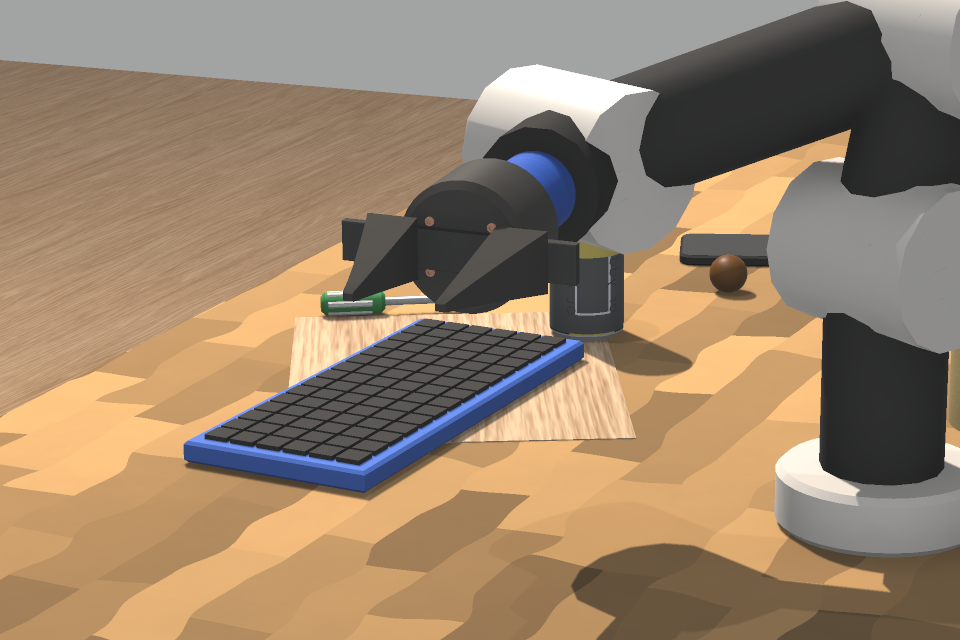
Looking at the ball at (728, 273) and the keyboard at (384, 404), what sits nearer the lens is the keyboard.
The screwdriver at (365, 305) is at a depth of 1.96 meters.
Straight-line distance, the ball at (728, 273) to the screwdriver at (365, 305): 0.27 meters.
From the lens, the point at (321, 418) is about 1.69 meters away.
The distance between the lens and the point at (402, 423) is 1.68 meters.
